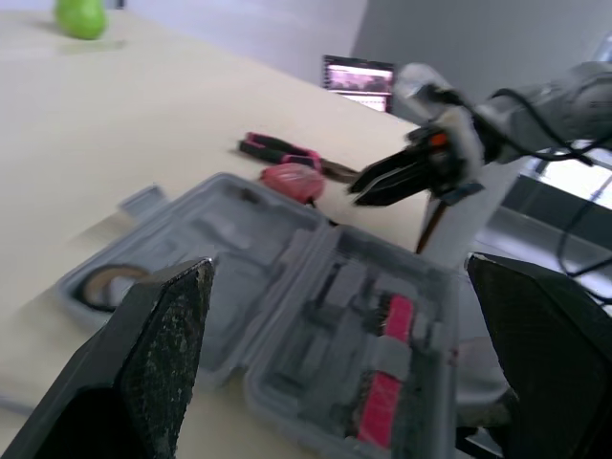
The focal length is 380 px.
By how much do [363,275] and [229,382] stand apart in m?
0.138

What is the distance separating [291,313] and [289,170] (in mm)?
199

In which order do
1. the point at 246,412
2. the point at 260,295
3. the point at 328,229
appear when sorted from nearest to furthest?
the point at 246,412 < the point at 260,295 < the point at 328,229

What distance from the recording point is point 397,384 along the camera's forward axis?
0.223 meters

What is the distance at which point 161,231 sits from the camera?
276 millimetres

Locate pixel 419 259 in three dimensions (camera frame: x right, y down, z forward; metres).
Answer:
(0.095, 0.025, 0.328)

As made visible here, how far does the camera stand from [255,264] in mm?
282

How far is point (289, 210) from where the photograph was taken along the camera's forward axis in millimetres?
345

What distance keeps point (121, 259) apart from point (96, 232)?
0.042 meters

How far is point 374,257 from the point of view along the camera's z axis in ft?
1.090

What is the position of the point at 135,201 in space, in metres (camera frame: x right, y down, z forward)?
(-0.134, -0.022, 0.286)

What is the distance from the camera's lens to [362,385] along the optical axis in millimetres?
224

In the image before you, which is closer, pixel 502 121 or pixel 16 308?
pixel 16 308

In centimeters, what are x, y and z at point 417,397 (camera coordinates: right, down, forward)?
(6.6, 10.3, 23.3)

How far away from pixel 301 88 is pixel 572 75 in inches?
18.47

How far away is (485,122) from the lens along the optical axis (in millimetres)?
331

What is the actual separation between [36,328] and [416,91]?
1.092 feet

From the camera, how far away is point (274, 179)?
0.386 meters

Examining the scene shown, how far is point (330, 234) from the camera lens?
329 millimetres

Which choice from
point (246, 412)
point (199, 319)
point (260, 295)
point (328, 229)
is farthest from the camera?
point (328, 229)

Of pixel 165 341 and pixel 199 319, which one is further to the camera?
pixel 199 319

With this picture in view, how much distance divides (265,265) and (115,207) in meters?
0.128

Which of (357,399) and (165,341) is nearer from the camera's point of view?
(165,341)
